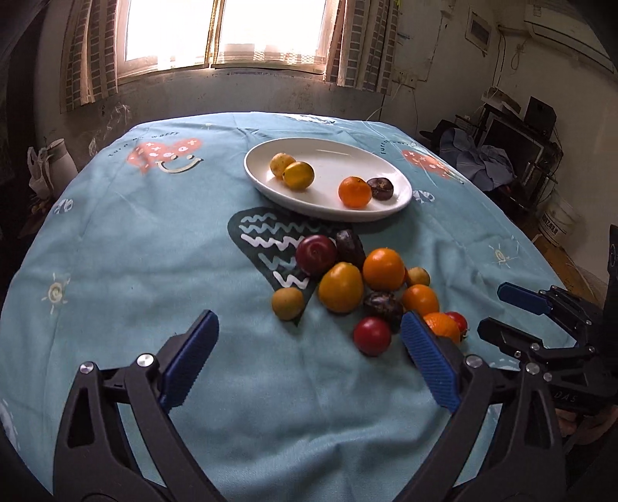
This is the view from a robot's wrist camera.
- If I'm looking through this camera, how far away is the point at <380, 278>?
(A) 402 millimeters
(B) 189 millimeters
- (B)
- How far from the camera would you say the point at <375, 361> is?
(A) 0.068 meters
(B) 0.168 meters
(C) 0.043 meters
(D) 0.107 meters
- (B)
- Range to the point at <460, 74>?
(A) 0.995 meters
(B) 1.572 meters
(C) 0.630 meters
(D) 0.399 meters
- (A)
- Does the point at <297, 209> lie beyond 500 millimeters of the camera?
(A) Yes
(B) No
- (B)
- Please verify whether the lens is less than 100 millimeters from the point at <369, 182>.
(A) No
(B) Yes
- (A)
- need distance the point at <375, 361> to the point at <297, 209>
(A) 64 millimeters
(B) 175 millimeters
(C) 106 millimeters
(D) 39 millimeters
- (B)
